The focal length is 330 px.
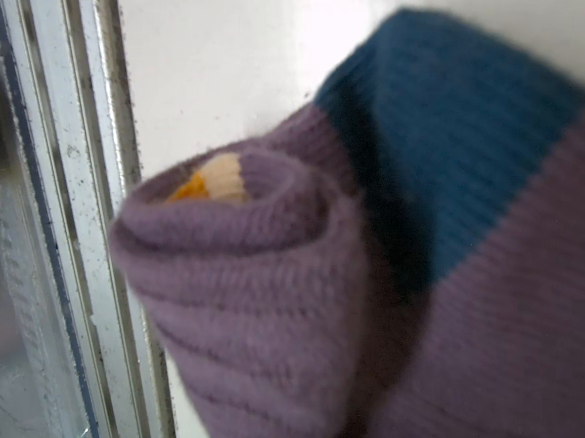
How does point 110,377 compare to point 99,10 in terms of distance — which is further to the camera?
point 110,377

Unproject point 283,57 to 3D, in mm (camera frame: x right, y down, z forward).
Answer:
(-2, -35, 76)

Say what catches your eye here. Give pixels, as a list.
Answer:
- purple sock (269, 290)

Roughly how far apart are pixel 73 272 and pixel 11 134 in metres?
0.065

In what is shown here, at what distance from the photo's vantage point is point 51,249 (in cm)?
15.1

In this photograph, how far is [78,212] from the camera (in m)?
0.134

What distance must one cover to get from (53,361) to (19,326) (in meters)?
0.039

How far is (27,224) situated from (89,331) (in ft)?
0.193

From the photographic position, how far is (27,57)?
12.1 cm

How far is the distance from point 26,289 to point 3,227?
35 millimetres

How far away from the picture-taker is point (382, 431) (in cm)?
7.4

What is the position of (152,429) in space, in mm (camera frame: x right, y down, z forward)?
(-66, 92, 154)

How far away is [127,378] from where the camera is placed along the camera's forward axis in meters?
0.154

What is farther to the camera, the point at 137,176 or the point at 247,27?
the point at 137,176

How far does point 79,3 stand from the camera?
9.9cm

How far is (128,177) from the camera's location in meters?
0.115

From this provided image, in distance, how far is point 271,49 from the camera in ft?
0.252

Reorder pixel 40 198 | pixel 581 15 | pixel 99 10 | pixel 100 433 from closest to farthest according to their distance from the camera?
1. pixel 581 15
2. pixel 99 10
3. pixel 40 198
4. pixel 100 433
